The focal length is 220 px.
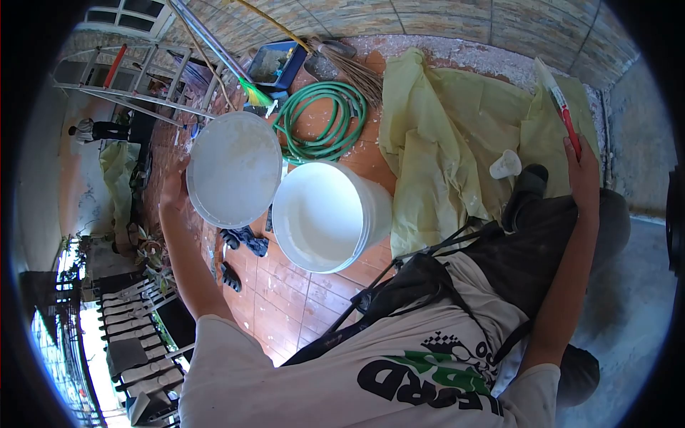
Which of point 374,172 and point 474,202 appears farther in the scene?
point 374,172

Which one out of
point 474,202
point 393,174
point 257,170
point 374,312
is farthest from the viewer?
point 393,174

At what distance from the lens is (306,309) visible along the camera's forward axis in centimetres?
107.4

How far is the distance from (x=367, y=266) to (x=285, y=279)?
1.647 ft

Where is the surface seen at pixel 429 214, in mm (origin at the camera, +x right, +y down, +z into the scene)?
(299, -26, 783)

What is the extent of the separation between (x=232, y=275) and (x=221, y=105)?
129.1cm

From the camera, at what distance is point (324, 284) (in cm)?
102.5

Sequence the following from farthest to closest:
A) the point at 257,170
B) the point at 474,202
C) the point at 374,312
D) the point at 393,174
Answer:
the point at 393,174, the point at 474,202, the point at 257,170, the point at 374,312

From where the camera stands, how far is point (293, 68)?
986mm

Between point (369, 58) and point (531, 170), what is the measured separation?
0.889 m

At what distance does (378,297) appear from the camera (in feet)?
1.271

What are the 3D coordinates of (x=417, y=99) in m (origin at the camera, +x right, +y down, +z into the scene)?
(0.250, -0.447, 0.688)

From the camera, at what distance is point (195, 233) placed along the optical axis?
57.78 inches

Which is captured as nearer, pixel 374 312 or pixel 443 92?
pixel 374 312

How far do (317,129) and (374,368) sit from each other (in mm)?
1027

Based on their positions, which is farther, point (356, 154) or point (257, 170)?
point (356, 154)

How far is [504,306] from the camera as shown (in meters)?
0.283

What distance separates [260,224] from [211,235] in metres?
0.495

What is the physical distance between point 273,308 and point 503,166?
133.9 centimetres

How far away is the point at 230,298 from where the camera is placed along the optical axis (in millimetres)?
1435

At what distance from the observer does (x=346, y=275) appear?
38.00 inches

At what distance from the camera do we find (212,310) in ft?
0.934

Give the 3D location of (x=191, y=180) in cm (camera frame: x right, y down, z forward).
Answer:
(-34.9, -9.0, 38.3)
